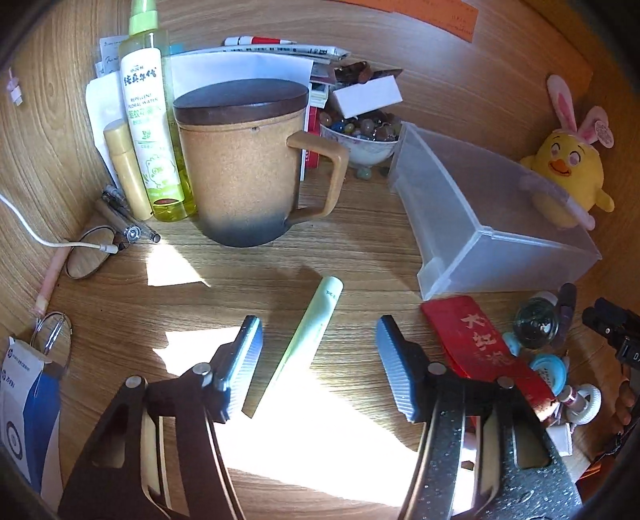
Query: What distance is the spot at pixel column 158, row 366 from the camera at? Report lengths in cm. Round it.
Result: 12 cm
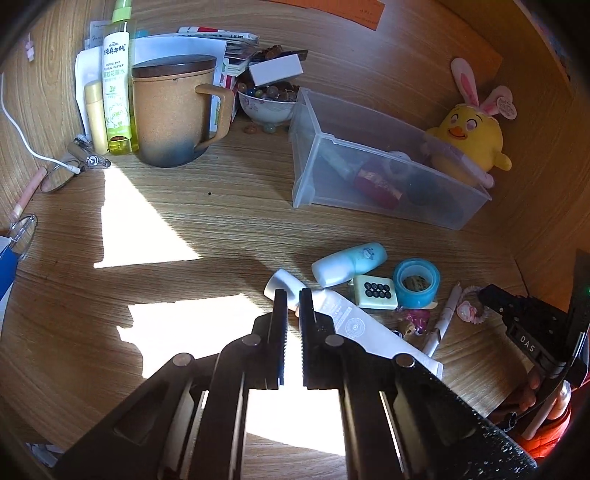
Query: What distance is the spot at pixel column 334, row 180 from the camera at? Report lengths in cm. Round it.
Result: 20 cm
